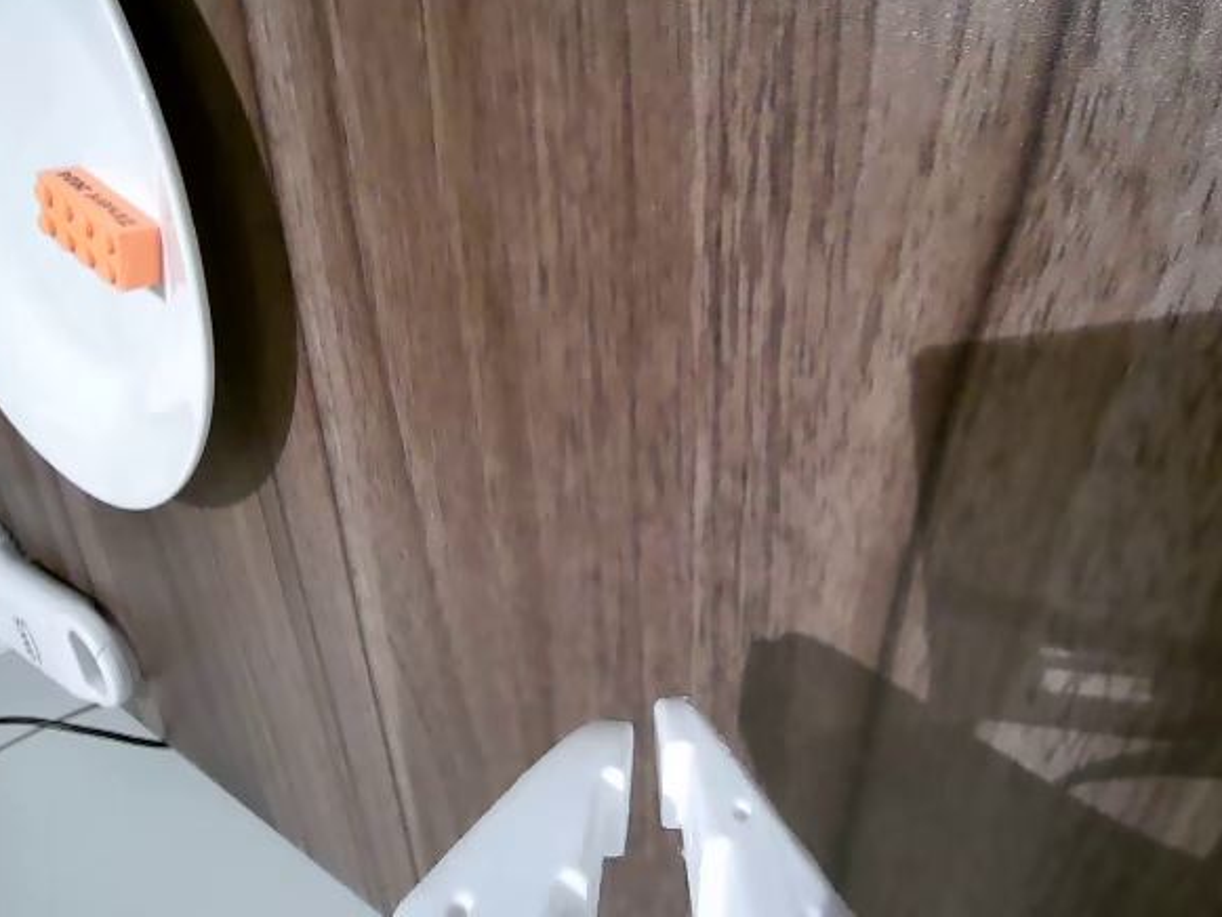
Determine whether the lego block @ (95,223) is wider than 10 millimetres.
Yes.
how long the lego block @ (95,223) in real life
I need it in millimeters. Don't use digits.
Forty-one millimetres.
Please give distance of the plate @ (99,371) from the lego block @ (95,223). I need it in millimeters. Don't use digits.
Seventy-eight millimetres.
